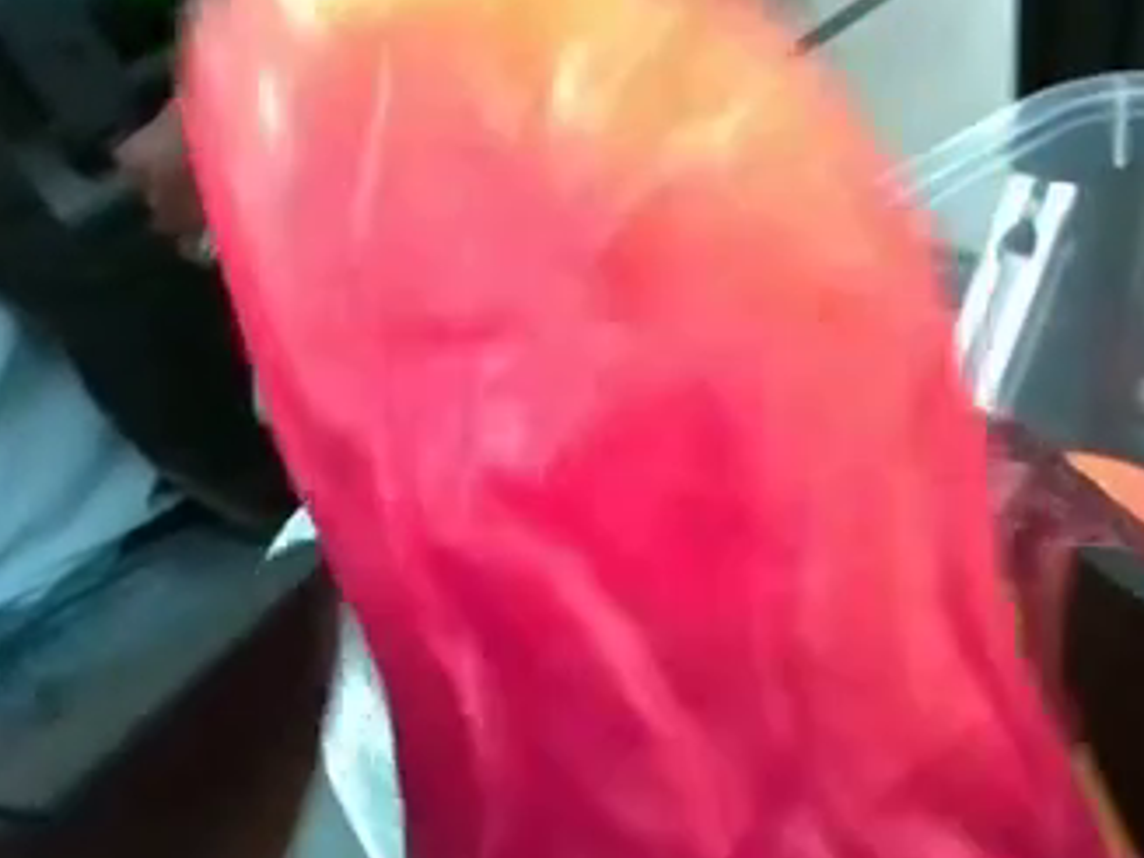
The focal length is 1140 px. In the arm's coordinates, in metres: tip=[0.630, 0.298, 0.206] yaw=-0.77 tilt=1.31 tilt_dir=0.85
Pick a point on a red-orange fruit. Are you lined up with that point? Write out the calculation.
Red-orange fruit: pixel (631, 429)
Where the gripper would land if it went straight down: (706, 592)
Offset right in the picture ≈ -0.003 m
Offset up in the picture ≈ -0.006 m, after correcting for the viewing angle (in raw pixels, the point is above the landing spot)
Picture right, in the arm's axes = (cos(yaw), sin(yaw)) = (cos(-0.77), sin(-0.77)) = (0.718, -0.696)
Picture up, in the arm's axes = (-sin(yaw), cos(yaw)) = (0.696, 0.718)
Move = offset right × picture right + offset up × picture up = -0.003 × (0.718, -0.696) + (-0.006) × (0.696, 0.718) = (-0.006, -0.002) m
Goal = tip + move = (0.630, 0.298) + (-0.006, -0.002) = (0.624, 0.296) m
Distance to move = √((-0.006)² + (-0.002)²) = 0.006 m
Lined up (within 0.02 m)? 0.006 < 0.02, so yes
